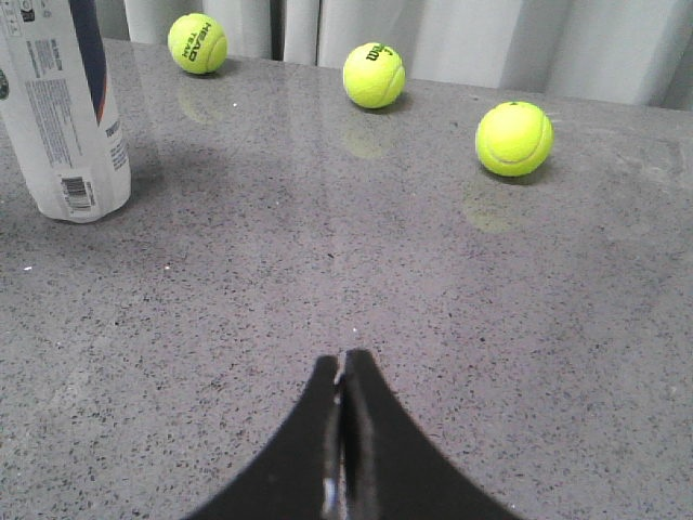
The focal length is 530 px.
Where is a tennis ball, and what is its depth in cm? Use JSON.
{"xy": [513, 132], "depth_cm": 46.7}
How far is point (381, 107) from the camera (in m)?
0.60
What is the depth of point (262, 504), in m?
0.06
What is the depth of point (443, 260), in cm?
40.4
